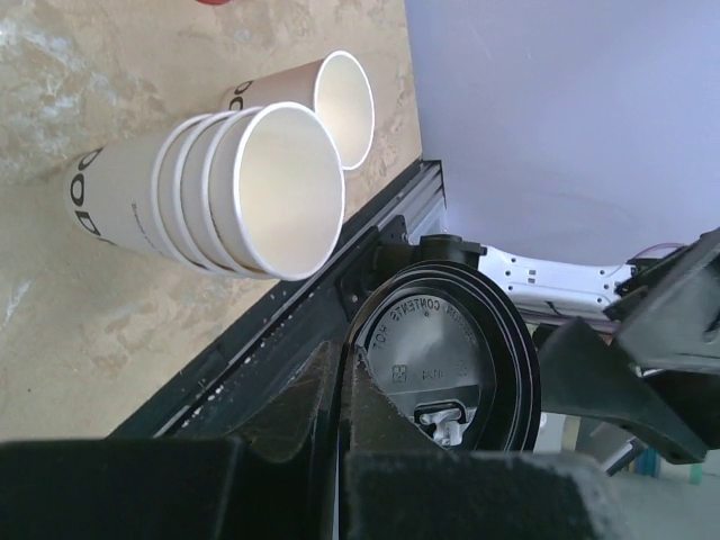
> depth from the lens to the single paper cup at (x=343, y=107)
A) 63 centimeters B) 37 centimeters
B
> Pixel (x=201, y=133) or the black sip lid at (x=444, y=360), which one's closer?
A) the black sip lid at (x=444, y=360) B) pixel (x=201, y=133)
A
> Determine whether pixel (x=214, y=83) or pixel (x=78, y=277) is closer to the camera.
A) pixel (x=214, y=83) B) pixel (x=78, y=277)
B
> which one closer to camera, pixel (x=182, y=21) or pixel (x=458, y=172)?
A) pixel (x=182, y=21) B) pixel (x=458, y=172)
A
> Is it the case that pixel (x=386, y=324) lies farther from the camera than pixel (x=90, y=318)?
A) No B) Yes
A
